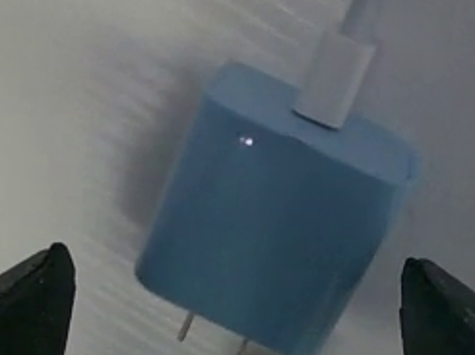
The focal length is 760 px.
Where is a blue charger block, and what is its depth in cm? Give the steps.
Position in the image: (282, 204)
Endpoints: (223, 327), (315, 124)
Size in pixels = sqrt((315 - 223)^2 + (327 - 124)^2) = 223 px
Real size: about 4.2 cm
Distance from the camera = focal length * real size / size in pixels = 760 * 4.2 / 223 = 14.3 cm
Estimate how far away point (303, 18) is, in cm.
14.7
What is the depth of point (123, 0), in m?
0.152
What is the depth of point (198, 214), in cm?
13.6
